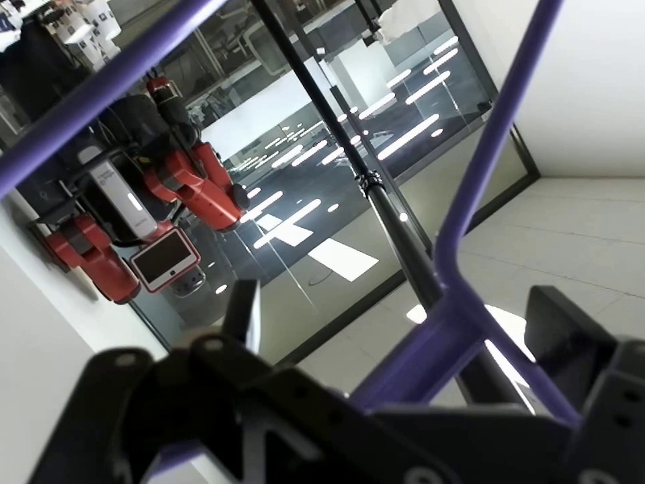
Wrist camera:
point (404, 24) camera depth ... 3.49 m
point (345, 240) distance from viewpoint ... 4.02 m
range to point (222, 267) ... 3.89 m
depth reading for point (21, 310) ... 1.74 m
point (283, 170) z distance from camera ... 3.93 m
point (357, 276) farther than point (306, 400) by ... 3.56 m
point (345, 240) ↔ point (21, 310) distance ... 2.62 m
